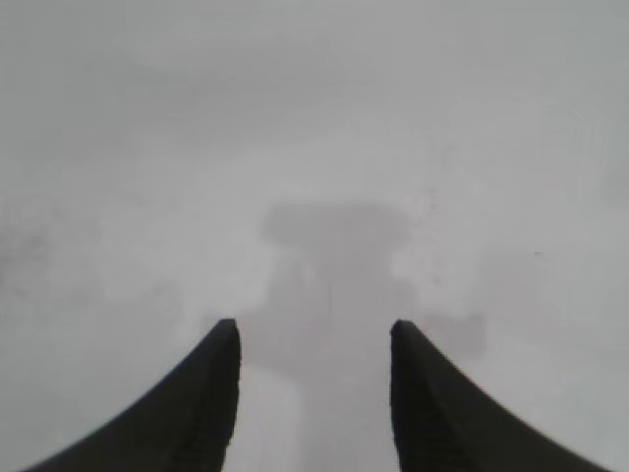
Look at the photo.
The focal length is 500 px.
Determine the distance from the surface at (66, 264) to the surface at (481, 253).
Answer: 25.7 centimetres.
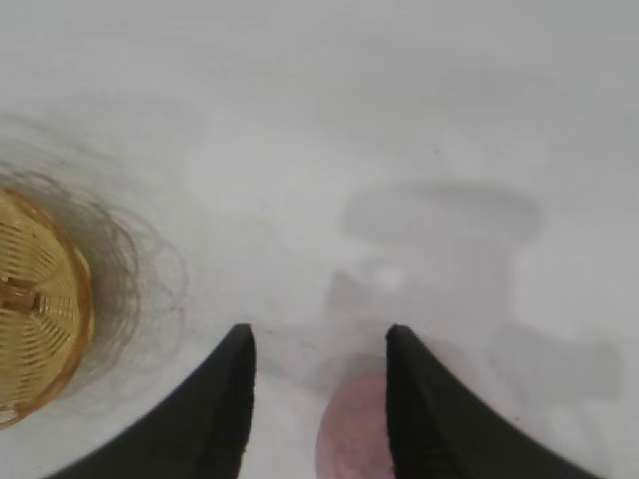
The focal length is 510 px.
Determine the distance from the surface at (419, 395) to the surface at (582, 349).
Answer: 17.1 centimetres.
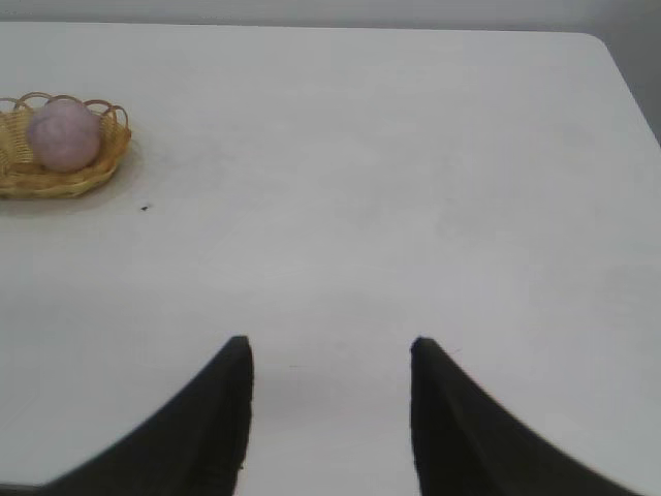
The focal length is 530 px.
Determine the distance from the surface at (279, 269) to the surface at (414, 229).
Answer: 11.5 centimetres.
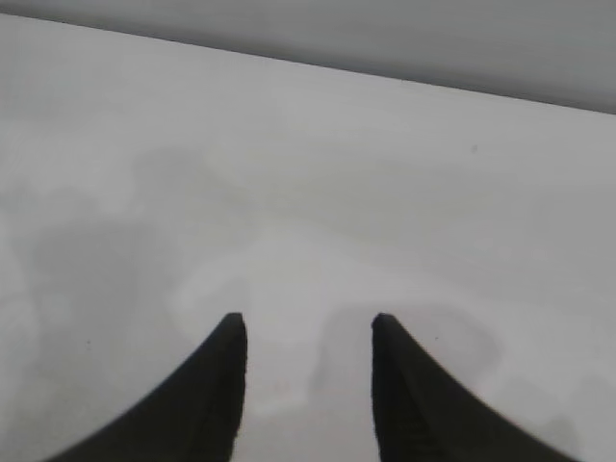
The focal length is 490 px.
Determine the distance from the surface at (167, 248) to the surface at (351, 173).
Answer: 12.8 centimetres.
